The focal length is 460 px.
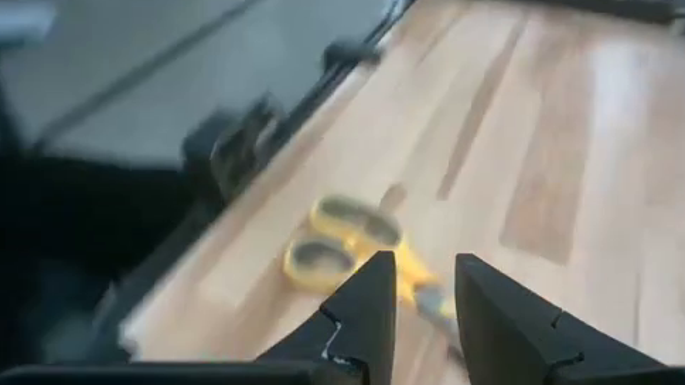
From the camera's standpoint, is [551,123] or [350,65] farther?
[350,65]

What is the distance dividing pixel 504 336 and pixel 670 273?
0.274m

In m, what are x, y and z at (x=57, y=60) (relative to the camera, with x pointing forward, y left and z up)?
(2.206, 1.300, 0.607)

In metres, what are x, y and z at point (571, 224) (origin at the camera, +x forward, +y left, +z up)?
(0.308, -0.160, -0.022)

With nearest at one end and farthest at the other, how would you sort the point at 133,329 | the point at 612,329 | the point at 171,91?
the point at 612,329 < the point at 133,329 < the point at 171,91

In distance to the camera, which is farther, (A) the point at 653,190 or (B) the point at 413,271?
(A) the point at 653,190

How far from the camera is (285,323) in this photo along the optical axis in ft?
0.889

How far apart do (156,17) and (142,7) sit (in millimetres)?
172

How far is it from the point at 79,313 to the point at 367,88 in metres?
0.294

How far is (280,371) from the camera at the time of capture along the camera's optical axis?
3.6cm

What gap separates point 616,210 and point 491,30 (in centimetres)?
28.6

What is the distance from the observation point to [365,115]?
411mm

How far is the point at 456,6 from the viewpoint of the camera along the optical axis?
1.860ft

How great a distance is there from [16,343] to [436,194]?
0.907ft

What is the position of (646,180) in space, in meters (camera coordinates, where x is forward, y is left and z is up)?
(0.333, -0.234, 0.009)

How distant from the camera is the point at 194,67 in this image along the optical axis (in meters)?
2.097

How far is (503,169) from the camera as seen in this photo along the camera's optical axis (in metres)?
0.352

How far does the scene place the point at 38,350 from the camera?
10.47 inches

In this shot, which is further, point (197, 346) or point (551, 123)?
point (551, 123)

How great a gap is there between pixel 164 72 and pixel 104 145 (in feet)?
1.627

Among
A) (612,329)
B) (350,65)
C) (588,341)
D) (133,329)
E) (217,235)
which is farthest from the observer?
(350,65)

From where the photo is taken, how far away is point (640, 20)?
20.37 inches

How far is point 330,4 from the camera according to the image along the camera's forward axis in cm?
58.2
